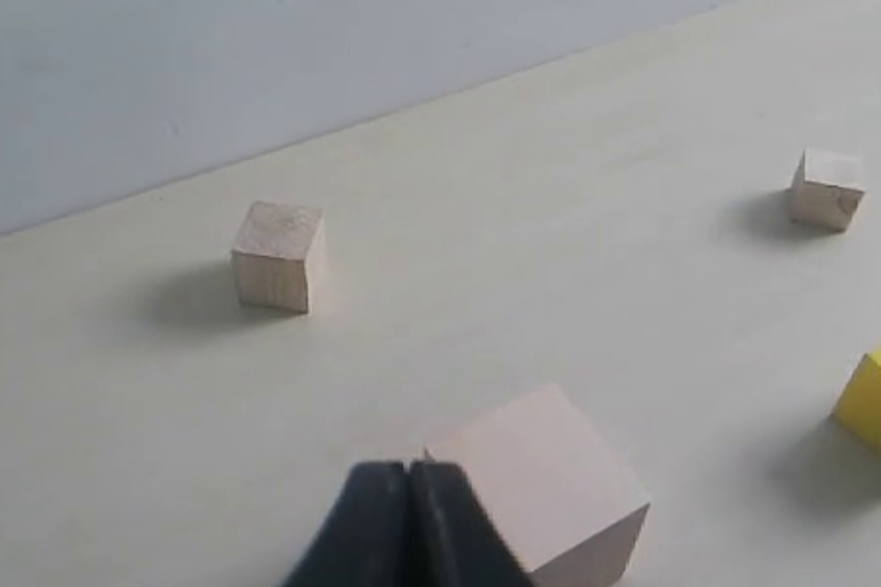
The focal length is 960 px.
Suppose a toy car drives from the mid-size pale cube at [827, 190] straight to the photo's left side. Does it have to cross the middle of the photo?
yes
Compared with the smaller pale wood cube at [277, 252], which side edge of the frame is the mid-size pale cube at [827, 190] farther from, right or left?
left
